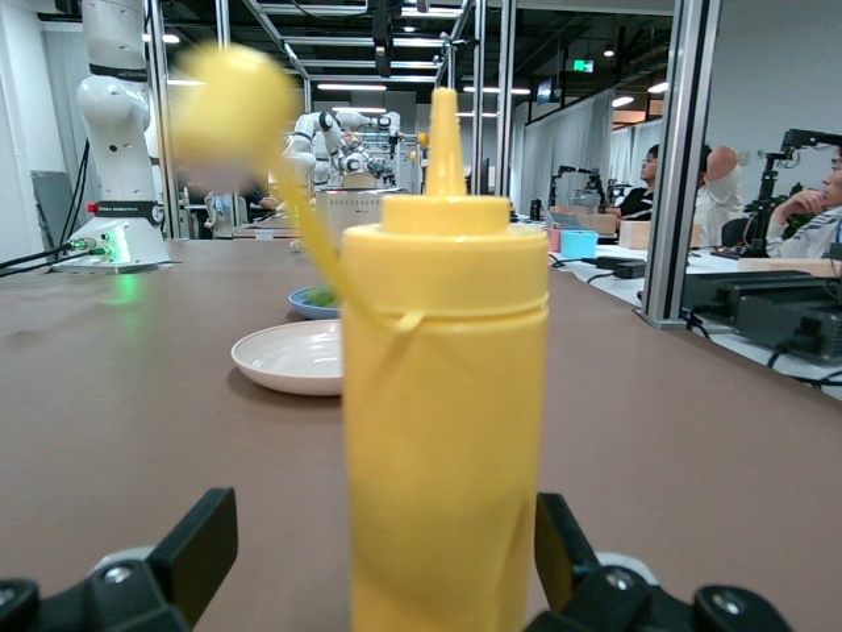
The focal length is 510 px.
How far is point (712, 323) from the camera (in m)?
0.73
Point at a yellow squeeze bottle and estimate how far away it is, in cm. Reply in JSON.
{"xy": [442, 400], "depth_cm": 13.0}
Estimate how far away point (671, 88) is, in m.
0.66
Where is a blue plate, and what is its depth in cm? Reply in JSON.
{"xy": [308, 310], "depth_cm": 67.6}
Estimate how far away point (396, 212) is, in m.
0.13
